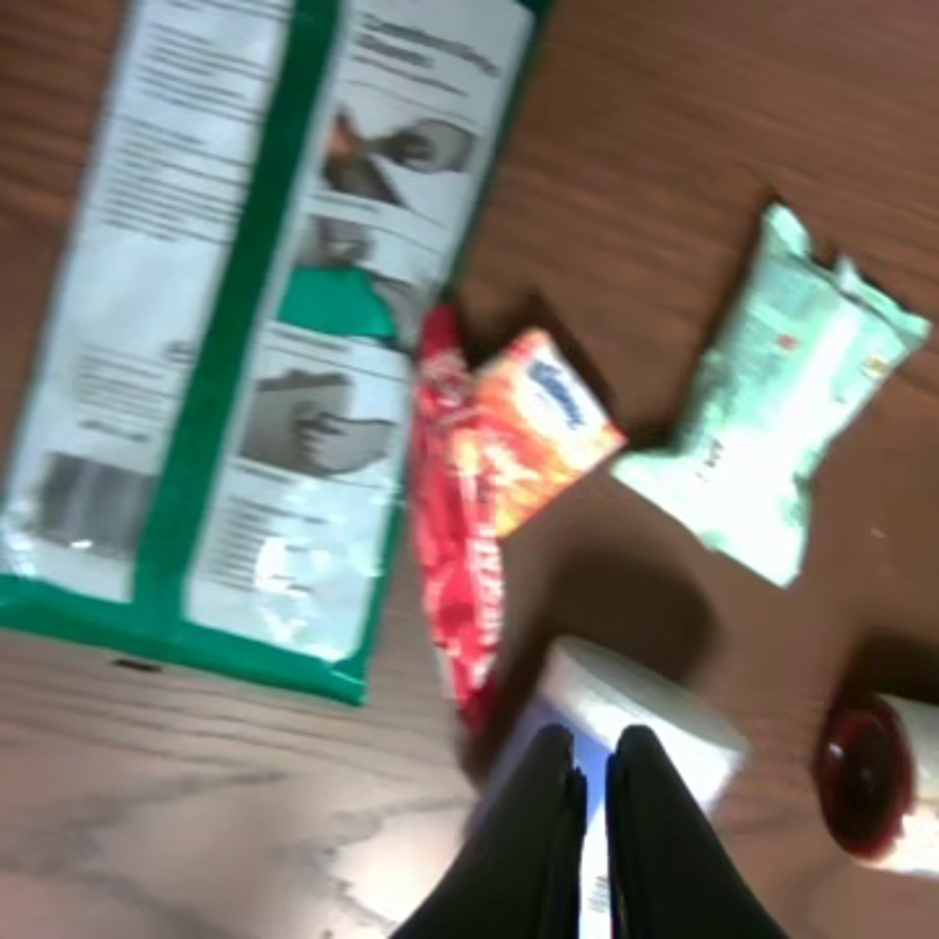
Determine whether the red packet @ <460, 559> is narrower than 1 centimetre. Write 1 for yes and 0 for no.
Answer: 0
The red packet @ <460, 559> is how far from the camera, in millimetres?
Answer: Depth: 301 millimetres.
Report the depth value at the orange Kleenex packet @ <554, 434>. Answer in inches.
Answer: It's about 12.1 inches away.
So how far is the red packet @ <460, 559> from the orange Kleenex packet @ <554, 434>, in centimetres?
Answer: I get 5.6 centimetres.
